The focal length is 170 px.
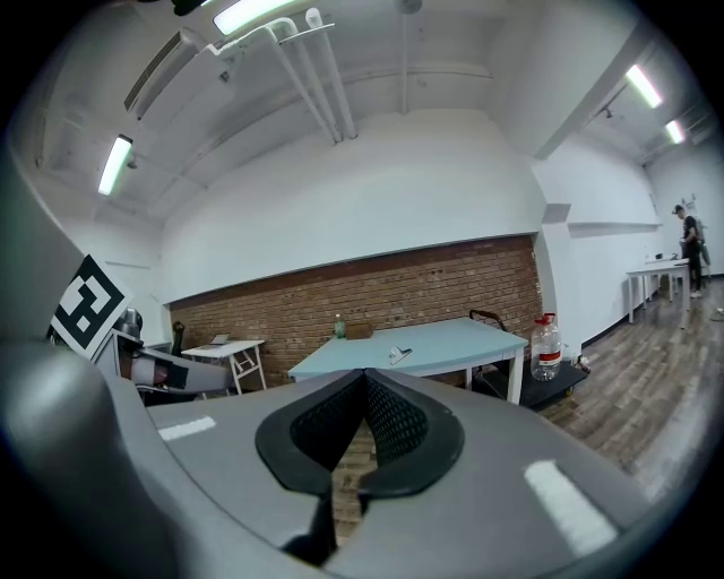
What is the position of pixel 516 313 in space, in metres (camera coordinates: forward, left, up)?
(1.256, -1.401, -0.248)

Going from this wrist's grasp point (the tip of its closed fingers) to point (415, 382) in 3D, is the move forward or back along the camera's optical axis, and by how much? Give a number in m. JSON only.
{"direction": "back", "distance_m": 0.021}

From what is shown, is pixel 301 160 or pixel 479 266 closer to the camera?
pixel 479 266

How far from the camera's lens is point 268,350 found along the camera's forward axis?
1.659 metres

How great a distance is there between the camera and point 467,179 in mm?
1242

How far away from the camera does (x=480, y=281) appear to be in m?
1.337

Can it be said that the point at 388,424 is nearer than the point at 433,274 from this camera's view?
Yes

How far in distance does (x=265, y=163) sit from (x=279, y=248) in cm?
119.8

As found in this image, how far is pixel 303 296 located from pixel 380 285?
0.751m

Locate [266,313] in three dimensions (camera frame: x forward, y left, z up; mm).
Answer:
(1678, 1050, -289)

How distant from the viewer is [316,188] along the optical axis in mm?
1492

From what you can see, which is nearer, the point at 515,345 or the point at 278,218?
the point at 515,345

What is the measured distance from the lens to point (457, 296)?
136.9 centimetres

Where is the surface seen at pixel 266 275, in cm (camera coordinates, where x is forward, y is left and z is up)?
(155.7, 97.0, 11.5)

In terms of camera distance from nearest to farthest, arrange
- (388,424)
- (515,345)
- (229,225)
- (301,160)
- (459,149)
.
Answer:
(388,424), (515,345), (459,149), (301,160), (229,225)

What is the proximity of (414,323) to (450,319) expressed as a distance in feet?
1.048

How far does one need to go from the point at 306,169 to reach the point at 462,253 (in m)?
1.753

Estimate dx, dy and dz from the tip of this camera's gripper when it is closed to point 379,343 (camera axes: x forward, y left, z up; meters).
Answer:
(0.970, -0.107, -0.313)

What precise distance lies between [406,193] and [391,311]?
40.53 inches

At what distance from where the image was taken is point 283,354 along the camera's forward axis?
1625 millimetres

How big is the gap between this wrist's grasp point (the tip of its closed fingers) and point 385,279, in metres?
1.395

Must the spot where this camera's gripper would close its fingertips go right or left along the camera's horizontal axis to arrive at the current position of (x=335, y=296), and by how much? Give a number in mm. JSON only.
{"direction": "left", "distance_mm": 258}

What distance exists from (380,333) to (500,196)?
5.318 ft

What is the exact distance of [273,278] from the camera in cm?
167.6

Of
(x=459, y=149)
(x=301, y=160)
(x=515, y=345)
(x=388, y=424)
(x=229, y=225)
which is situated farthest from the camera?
(x=229, y=225)

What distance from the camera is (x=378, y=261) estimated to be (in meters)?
1.500

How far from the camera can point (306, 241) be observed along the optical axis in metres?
1.487
